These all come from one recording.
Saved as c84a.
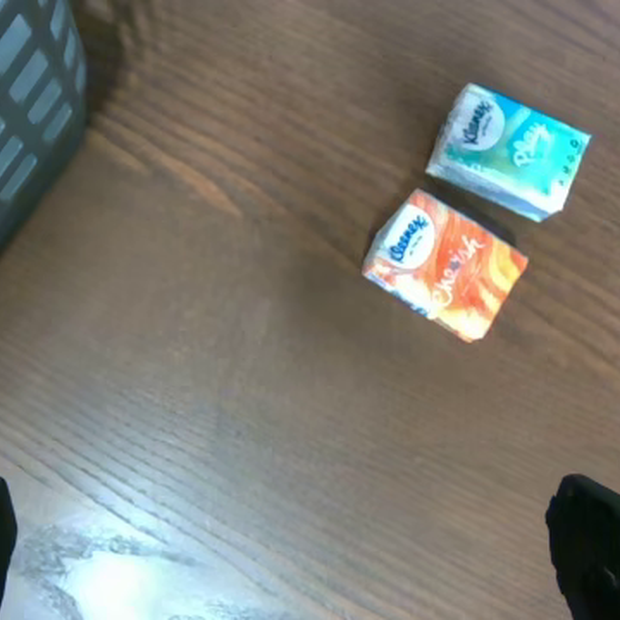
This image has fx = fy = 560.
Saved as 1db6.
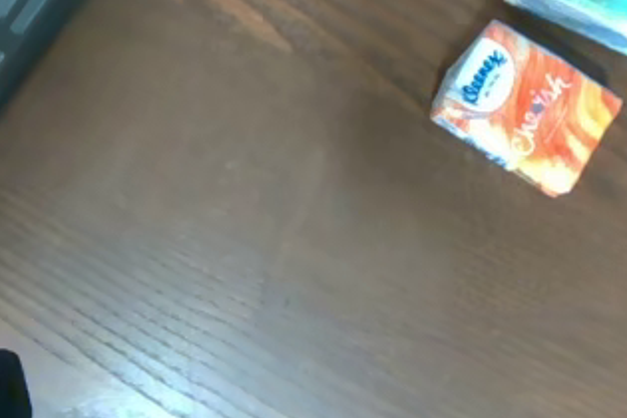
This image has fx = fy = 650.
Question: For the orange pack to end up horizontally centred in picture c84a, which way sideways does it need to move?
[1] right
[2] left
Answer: 2

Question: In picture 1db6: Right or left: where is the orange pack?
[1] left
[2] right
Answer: 2

